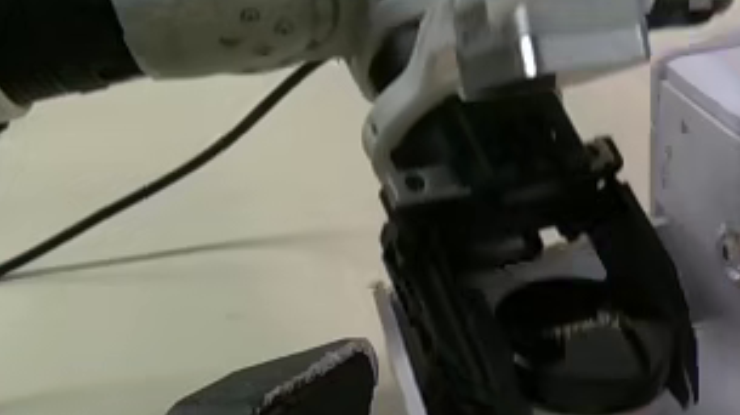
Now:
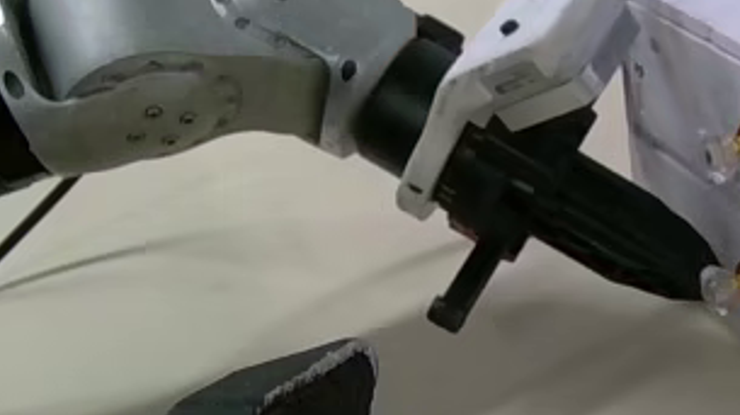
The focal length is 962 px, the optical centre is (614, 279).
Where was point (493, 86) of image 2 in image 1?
moved
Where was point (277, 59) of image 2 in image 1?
moved
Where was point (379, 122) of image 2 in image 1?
moved
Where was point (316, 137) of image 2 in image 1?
moved
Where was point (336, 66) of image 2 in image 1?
moved
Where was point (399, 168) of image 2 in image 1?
moved
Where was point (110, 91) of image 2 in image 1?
moved
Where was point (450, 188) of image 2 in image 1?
moved
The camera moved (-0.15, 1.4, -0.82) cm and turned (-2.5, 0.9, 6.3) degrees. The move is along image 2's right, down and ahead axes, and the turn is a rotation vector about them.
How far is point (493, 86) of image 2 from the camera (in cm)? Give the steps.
Match in image 1: it moved, so can't triangulate
Depth ≈ 27.9 cm
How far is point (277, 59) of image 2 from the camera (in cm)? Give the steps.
Match in image 1: it moved, so can't triangulate
Depth ≈ 29.6 cm
